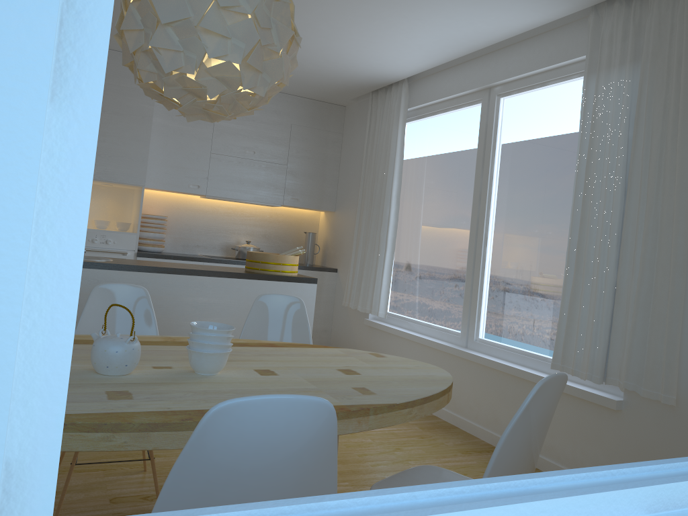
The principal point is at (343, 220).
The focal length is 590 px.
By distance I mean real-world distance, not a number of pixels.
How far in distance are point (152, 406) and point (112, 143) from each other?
415 centimetres

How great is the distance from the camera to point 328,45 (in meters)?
4.54

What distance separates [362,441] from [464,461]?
62 cm

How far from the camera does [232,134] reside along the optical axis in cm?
591

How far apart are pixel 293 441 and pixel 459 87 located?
391 centimetres

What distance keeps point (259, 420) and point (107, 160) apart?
462 cm

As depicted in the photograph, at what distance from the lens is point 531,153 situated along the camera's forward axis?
3.99 metres

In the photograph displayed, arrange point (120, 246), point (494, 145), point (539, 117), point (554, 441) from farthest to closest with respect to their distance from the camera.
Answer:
point (120, 246)
point (494, 145)
point (539, 117)
point (554, 441)

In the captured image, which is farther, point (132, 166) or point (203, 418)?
point (132, 166)

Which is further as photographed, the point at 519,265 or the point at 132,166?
the point at 132,166

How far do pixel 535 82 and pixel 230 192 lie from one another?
3151mm

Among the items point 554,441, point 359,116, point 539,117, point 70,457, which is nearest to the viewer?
point 70,457

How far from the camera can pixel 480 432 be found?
3.99m

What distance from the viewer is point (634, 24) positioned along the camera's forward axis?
3.18m

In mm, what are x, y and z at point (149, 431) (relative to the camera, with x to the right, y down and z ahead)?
(-465, 503, 1421)

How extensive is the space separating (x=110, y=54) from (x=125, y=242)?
166 cm

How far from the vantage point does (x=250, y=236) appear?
21.0 ft

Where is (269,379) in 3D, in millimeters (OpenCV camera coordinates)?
(-246, 528, 1969)

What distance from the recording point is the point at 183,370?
6.49ft

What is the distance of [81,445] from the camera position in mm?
1371

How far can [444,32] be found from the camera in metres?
4.04

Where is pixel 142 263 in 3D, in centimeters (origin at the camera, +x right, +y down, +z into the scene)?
(-132, 28, 389)
